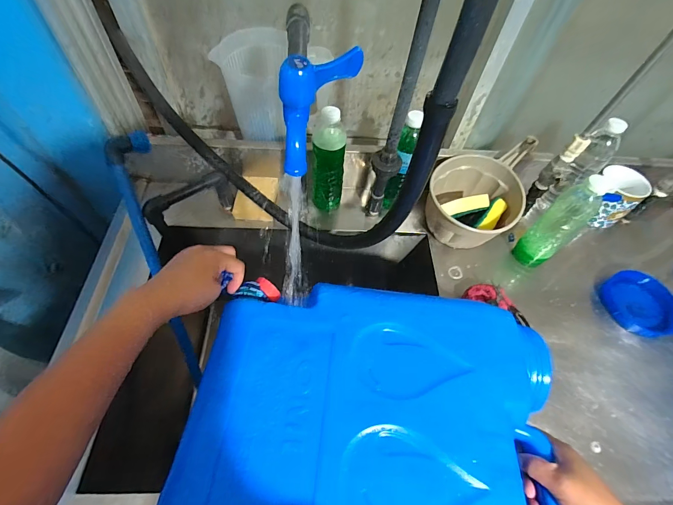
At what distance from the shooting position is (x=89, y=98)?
0.602m

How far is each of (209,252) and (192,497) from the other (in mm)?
234

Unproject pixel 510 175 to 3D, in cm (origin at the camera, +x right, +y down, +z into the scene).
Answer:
(33.8, -15.0, 63.7)

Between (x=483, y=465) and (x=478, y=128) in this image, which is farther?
(x=478, y=128)

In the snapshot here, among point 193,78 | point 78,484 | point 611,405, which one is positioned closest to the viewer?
point 78,484

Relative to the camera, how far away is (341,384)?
339 mm

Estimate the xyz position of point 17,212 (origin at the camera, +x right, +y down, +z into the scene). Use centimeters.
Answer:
(-60.2, -7.6, 62.0)

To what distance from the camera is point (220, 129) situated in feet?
2.524

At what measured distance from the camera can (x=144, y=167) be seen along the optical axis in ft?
2.245

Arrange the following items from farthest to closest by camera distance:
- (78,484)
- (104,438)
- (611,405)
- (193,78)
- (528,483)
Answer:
(193,78)
(611,405)
(104,438)
(78,484)
(528,483)

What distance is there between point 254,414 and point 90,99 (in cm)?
64.1

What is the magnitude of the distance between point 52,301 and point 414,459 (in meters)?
0.812

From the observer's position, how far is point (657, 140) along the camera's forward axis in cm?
75.8

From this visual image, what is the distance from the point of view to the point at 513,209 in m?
0.616

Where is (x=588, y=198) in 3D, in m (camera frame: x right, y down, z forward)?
(0.392, -0.084, 0.511)

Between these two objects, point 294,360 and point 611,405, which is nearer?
point 294,360

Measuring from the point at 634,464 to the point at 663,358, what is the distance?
20.3 centimetres

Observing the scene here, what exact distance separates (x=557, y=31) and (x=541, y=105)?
0.141m

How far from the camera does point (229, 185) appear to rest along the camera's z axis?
2.088 feet

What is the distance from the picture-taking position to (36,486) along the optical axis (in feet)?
0.829

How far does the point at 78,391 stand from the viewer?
28.6cm

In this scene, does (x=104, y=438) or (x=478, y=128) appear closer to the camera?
(x=104, y=438)

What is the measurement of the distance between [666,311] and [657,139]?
0.424m
